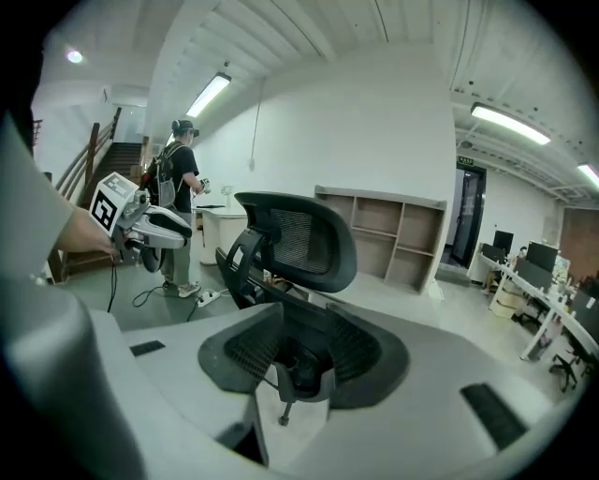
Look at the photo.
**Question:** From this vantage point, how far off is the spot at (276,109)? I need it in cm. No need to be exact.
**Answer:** The spot at (276,109) sits about 132 cm away.

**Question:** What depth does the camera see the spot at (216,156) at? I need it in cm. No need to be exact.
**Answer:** Its depth is about 213 cm.

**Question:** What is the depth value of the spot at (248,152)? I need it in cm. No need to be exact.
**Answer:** 166 cm or so.

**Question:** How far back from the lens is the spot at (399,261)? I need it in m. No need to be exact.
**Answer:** It's about 0.89 m away.

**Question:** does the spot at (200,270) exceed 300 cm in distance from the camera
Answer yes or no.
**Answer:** no

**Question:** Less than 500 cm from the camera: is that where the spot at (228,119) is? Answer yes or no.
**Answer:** yes

